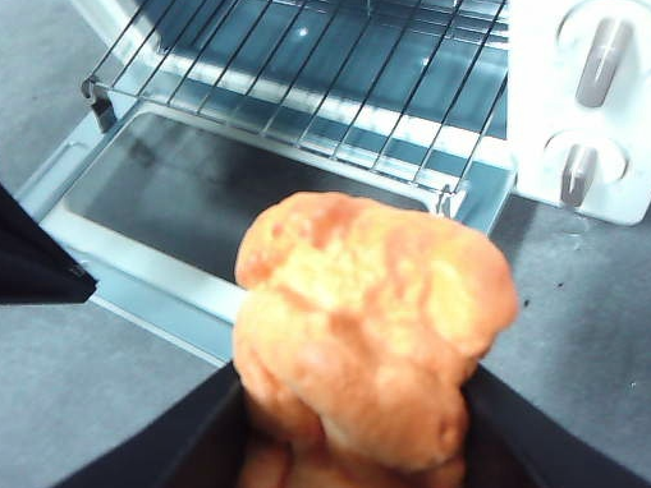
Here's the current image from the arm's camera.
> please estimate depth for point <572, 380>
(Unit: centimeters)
Somewhere near 29.7 cm.
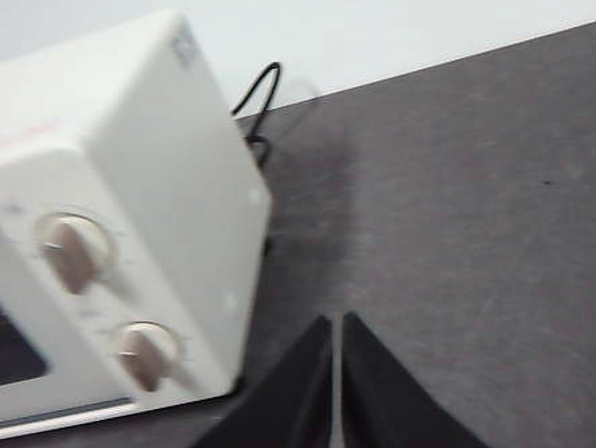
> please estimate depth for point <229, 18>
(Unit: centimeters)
Somewhere near 71.5 cm.
